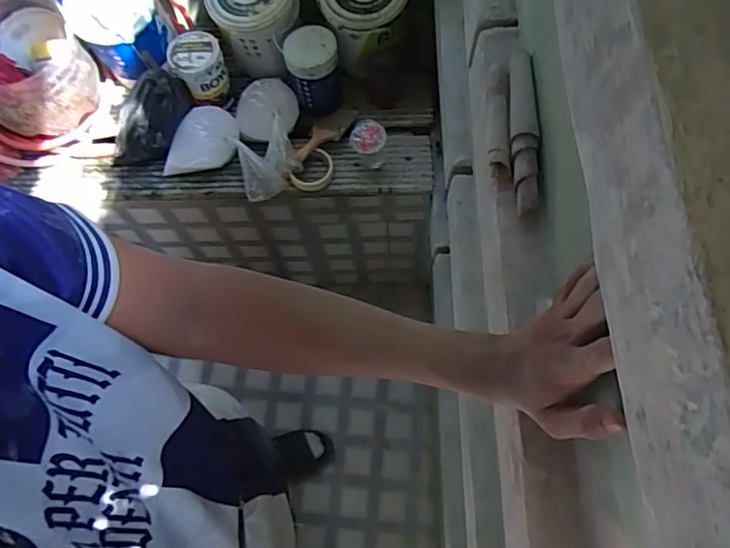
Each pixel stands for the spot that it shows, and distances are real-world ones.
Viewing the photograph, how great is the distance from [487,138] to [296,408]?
1.169m

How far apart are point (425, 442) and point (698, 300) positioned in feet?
4.416

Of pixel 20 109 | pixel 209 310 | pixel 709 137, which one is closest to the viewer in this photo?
pixel 709 137

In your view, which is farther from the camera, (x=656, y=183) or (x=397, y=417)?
(x=397, y=417)

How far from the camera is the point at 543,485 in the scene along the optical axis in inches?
16.99

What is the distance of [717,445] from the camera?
17.9 cm

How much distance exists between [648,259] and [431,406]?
132.1cm

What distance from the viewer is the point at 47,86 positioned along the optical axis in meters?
1.049

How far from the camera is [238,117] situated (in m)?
1.134

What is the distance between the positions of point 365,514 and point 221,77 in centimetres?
110.7

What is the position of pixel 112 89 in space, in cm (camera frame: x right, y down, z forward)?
(-57.5, -42.0, 125.8)

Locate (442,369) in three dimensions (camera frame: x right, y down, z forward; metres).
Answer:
(0.059, 0.074, 0.429)

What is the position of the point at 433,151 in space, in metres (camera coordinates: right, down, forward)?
(0.147, -0.264, 1.192)

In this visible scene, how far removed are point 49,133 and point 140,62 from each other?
235mm

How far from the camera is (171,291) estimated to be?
408 mm

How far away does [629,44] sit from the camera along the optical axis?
9.31 inches

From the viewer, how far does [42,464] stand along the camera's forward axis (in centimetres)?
30.5

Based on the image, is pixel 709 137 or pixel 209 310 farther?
pixel 209 310

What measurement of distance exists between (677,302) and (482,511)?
1.873 ft

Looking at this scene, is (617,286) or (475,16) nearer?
(617,286)

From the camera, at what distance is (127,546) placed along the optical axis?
1.205ft

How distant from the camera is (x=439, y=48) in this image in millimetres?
965

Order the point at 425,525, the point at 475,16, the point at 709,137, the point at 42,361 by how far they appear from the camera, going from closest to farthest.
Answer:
the point at 709,137, the point at 42,361, the point at 475,16, the point at 425,525
